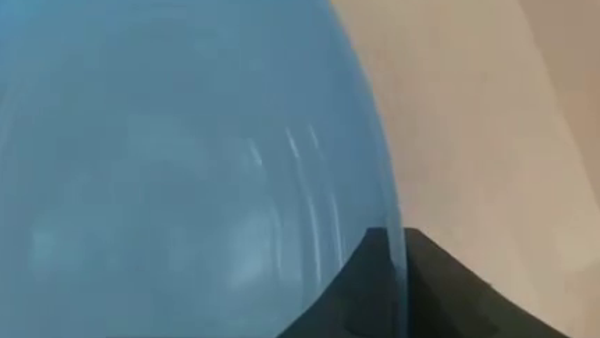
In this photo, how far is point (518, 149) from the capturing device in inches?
8.81

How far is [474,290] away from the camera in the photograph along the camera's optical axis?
7.3 cm

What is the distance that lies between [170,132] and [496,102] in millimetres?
158

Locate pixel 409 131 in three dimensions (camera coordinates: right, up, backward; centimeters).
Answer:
(5.8, 2.0, -23.2)

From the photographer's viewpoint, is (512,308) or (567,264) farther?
(567,264)

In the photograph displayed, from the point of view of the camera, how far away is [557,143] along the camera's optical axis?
8.68 inches

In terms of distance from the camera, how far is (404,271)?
0.09 metres

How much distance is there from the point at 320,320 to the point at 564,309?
22.1 cm

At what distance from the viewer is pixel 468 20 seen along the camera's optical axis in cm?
22.3

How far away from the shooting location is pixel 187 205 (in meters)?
0.17

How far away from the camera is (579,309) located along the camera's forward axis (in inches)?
8.85

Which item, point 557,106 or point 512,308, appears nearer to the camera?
point 512,308

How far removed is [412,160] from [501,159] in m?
0.05

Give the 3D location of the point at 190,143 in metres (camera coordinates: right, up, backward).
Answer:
(-0.039, 0.009, -0.168)

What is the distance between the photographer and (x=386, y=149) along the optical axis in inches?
9.12

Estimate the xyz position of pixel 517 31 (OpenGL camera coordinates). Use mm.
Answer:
(110, 70, -220)

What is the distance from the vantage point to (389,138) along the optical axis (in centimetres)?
23.2

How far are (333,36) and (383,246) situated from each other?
6.34 inches

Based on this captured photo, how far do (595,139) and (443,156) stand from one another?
3.10 inches

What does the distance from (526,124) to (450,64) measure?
1.98 inches

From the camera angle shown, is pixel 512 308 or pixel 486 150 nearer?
pixel 512 308
